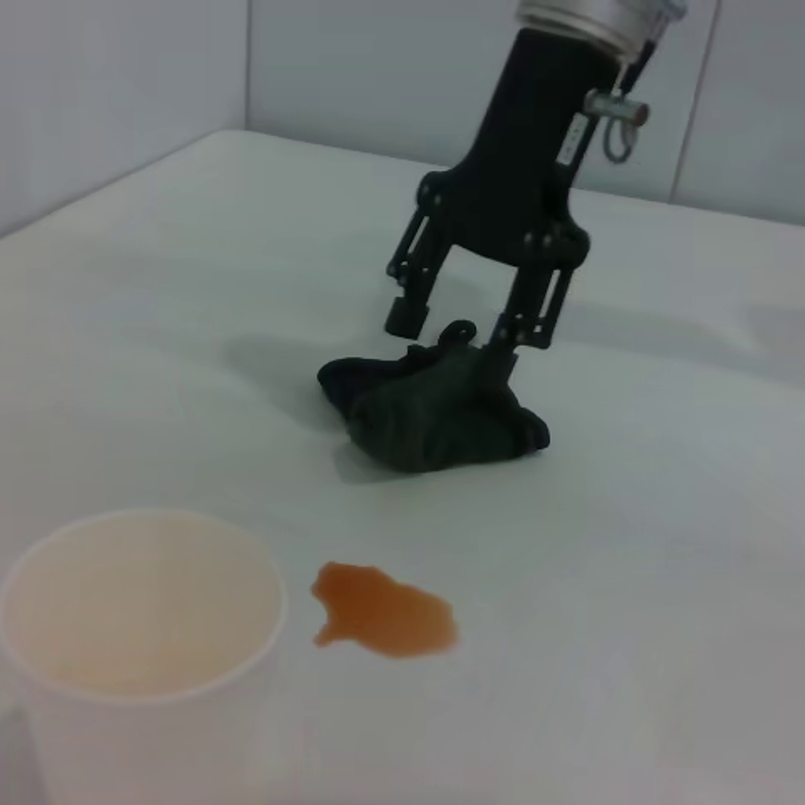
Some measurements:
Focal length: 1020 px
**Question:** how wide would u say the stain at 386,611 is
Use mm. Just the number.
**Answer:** 51

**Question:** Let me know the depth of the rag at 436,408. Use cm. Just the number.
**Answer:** 48.2

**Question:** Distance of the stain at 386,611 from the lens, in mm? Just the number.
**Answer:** 390

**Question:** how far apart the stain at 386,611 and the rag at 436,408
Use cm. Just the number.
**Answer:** 12.3

